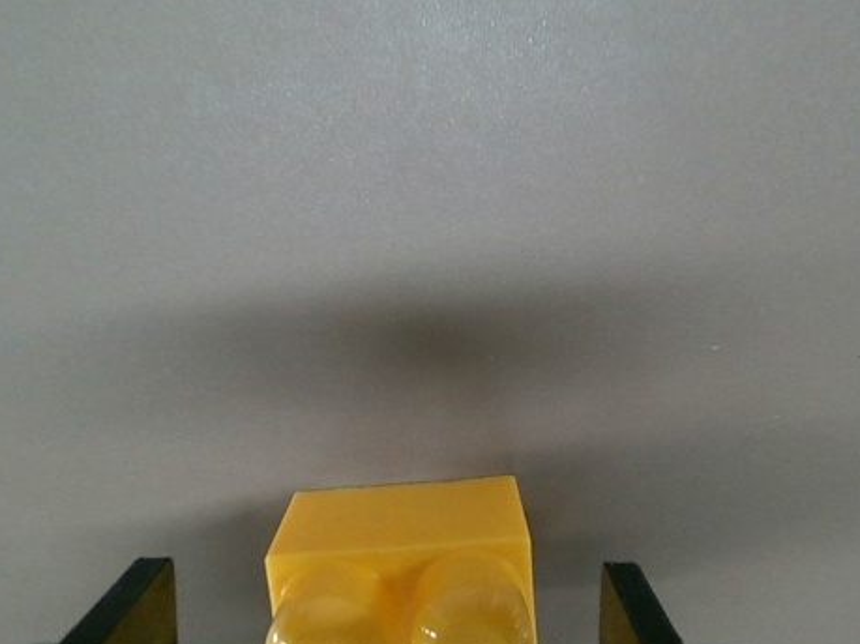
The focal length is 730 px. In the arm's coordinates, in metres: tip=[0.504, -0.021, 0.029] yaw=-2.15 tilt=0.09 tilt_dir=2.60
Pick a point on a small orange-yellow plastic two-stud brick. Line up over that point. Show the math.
Small orange-yellow plastic two-stud brick: pixel (413, 571)
Where the gripper would land: (391, 575)
Offset right in the image ≈ 0.005 m
Offset up in the image ≈ 0.000 m
Image right, in the arm's axes = (cos(yaw), sin(yaw)) = (cos(-2.15), sin(-2.15)) = (-0.547, -0.837)
Image up, in the arm's axes = (-sin(yaw), cos(yaw)) = (0.837, -0.547)
Move = offset right * image right + offset up * image up = 0.005 * (-0.547, -0.837) + 0.000 * (0.837, -0.547) = (-0.003, -0.004) m
New position = tip + move = (0.504, -0.021) + (-0.003, -0.004) = (0.501, -0.025) m
Length of the move = sqrt((-0.003)^2 + (-0.004)^2) = 0.005 m
Lined up to begin with (within 0.02 m)? 0.005 < 0.02, so yes
